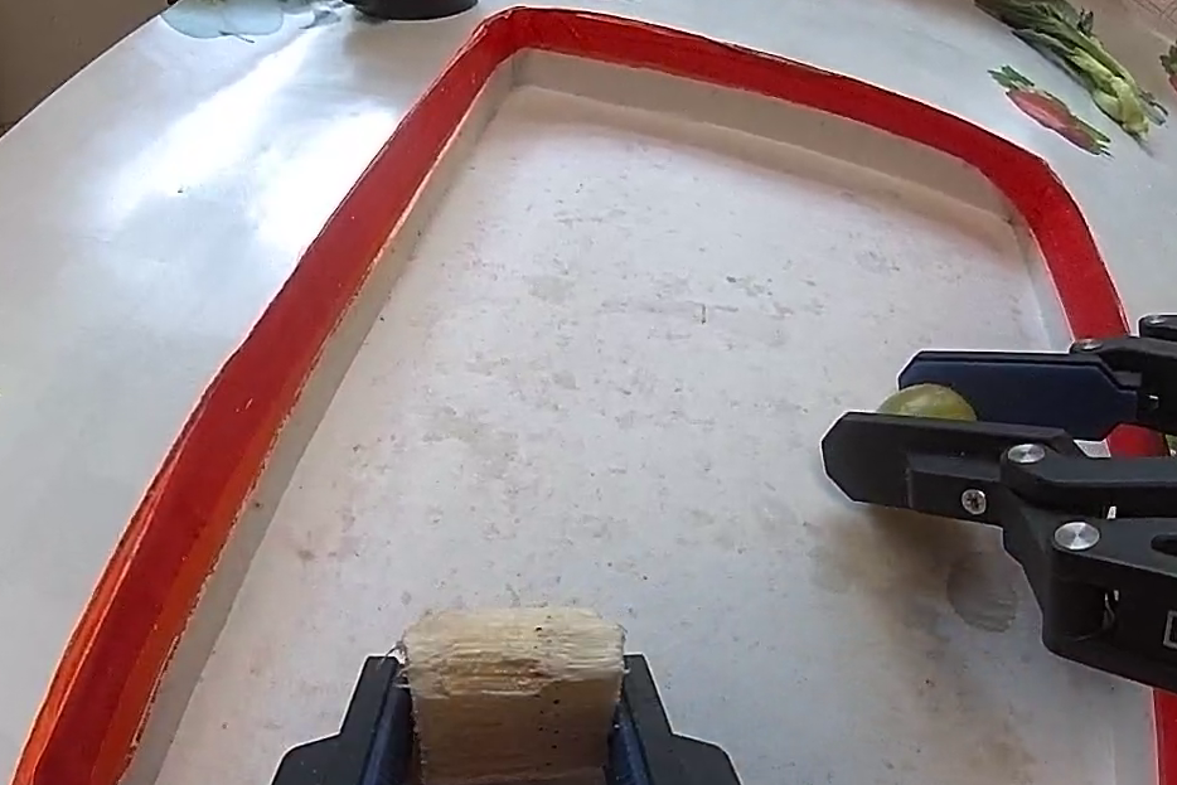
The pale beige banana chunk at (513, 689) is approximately 0.029 metres in width.
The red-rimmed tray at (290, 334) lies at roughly 0.148 metres from the camera.
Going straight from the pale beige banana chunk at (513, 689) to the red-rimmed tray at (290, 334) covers 0.085 metres.
